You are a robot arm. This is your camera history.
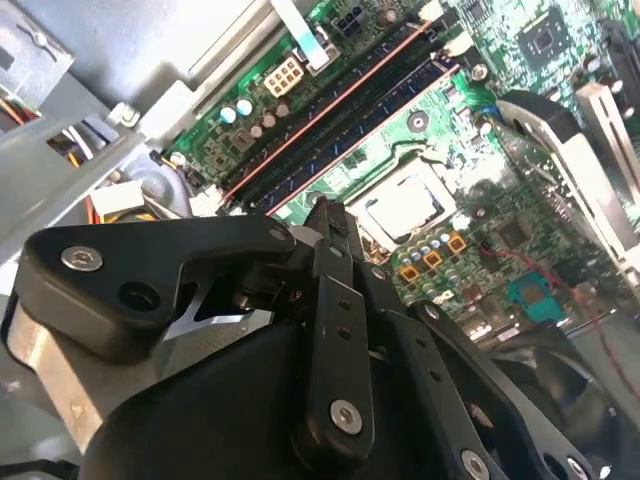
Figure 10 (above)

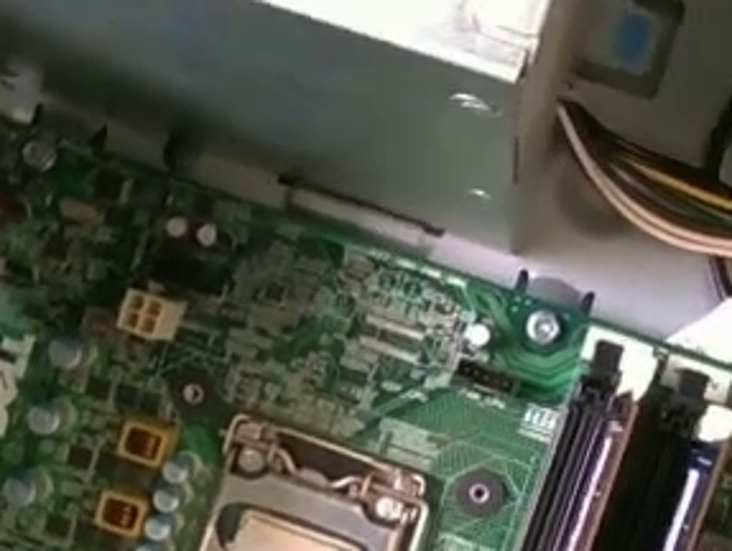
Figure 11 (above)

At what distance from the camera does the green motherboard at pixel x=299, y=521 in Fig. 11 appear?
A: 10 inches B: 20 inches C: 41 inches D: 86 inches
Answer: A
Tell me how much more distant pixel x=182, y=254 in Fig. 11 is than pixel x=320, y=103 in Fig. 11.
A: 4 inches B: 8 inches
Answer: A
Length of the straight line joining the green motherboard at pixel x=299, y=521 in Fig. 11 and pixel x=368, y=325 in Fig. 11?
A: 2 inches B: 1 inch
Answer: A
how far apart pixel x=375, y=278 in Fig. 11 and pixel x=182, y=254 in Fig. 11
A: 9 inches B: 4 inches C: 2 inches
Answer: C
